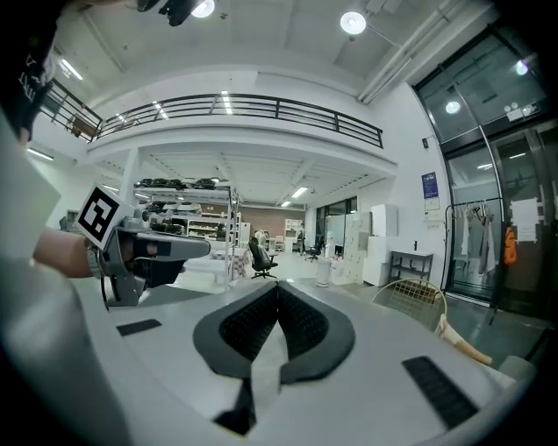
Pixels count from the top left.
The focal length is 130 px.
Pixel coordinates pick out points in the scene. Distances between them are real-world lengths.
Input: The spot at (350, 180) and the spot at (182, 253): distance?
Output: 432.1 centimetres
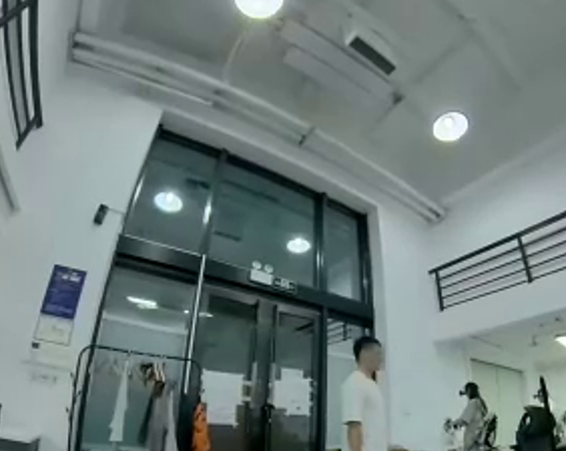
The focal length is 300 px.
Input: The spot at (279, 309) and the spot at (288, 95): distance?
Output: 339.3 centimetres
